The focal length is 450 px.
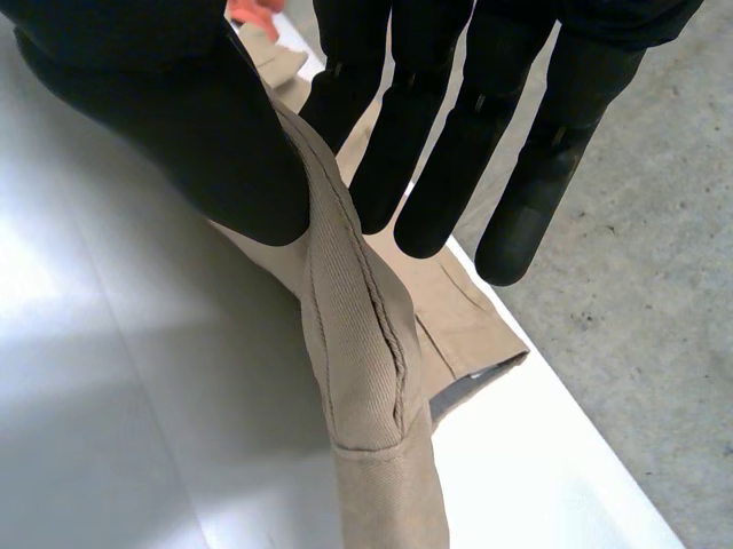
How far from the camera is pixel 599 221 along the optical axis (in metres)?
0.573

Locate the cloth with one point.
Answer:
(367, 356)

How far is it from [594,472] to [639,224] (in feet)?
0.978

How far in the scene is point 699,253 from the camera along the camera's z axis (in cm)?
51.8

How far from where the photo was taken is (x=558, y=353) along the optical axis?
23.51 inches

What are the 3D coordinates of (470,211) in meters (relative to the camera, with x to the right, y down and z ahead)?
(0.158, -0.088, 0.663)

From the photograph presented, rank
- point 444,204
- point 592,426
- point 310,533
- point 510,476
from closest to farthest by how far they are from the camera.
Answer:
point 444,204 < point 310,533 < point 510,476 < point 592,426

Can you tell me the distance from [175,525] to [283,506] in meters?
0.043

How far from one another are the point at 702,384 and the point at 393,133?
56.1cm

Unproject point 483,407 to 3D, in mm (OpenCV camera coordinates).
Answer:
(97, 110, 360)

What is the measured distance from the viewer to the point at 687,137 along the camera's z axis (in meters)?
0.524

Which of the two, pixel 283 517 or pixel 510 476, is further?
pixel 510 476

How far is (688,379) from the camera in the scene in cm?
52.2

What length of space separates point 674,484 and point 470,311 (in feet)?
1.102

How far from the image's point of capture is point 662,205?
537 millimetres

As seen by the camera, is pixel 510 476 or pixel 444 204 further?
pixel 510 476

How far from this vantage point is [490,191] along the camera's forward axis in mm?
647

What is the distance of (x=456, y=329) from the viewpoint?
0.421 meters
